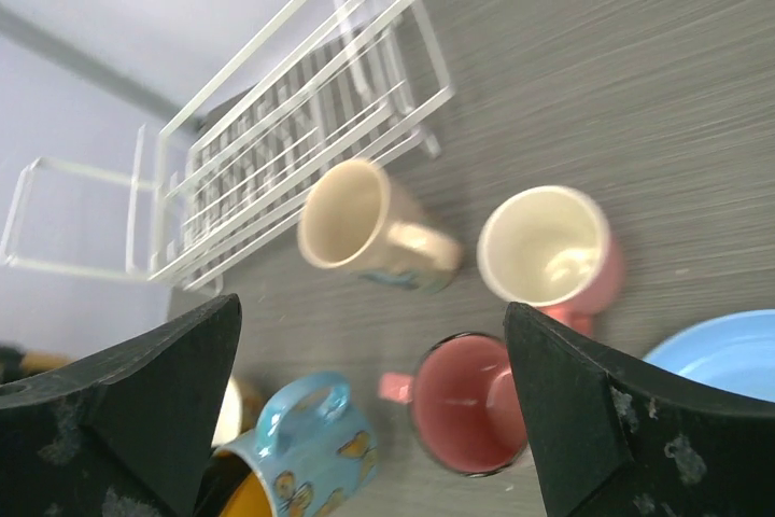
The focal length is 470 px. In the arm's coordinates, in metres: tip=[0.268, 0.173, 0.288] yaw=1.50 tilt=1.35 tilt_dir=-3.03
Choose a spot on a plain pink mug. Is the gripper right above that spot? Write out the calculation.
Plain pink mug: pixel (460, 397)
Spot straight below the gripper: (602, 397)
Offset right in the image ~ -0.084 m
Offset up in the image ~ 0.000 m
Image right, in the arm's axes = (cos(yaw), sin(yaw)) = (cos(1.50), sin(1.50)) = (0.071, 0.997)
Image up, in the arm's axes = (-sin(yaw), cos(yaw)) = (-0.997, 0.071)
Move = offset right * image right + offset up * image up = -0.084 * (0.071, 0.997) + 0.000 * (-0.997, 0.071) = (-0.006, -0.084) m
Goal = tip + move = (0.268, 0.173) + (-0.006, -0.084) = (0.262, 0.089) m
Length of the move = sqrt((-0.006)**2 + (-0.084)**2) = 0.084 m
Lined up (within 0.02 m)? 0.084 >= 0.02, so no
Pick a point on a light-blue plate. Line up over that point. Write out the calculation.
Light-blue plate: pixel (757, 352)
Spot straight below the gripper: (602, 397)
Offset right in the image ~ 0.098 m
Offset up in the image ~ 0.019 m
Image right, in the arm's axes = (cos(yaw), sin(yaw)) = (cos(1.50), sin(1.50)) = (0.071, 0.997)
Image up, in the arm's axes = (-sin(yaw), cos(yaw)) = (-0.997, 0.071)
Move = offset right * image right + offset up * image up = 0.098 * (0.071, 0.997) + 0.019 * (-0.997, 0.071) = (-0.012, 0.099) m
Goal = tip + move = (0.268, 0.173) + (-0.012, 0.099) = (0.256, 0.272) m
Length of the move = sqrt((-0.012)**2 + 0.099**2) = 0.100 m
Lined up to begin with (within 0.02 m)? 0.100 >= 0.02, so no
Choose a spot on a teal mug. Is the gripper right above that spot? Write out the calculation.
Teal mug: pixel (307, 457)
Spot straight below the gripper: (602, 397)
Offset right in the image ~ -0.177 m
Offset up in the image ~ -0.042 m
Image right, in the arm's axes = (cos(yaw), sin(yaw)) = (cos(1.50), sin(1.50)) = (0.071, 0.997)
Image up, in the arm's axes = (-sin(yaw), cos(yaw)) = (-0.997, 0.071)
Move = offset right * image right + offset up * image up = -0.177 * (0.071, 0.997) + (-0.042) * (-0.997, 0.071) = (0.029, -0.179) m
Goal = tip + move = (0.268, 0.173) + (0.029, -0.179) = (0.297, -0.006) m
Length of the move = sqrt(0.029**2 + (-0.179)**2) = 0.181 m
Lined up (within 0.02 m)? 0.181 >= 0.02, so no
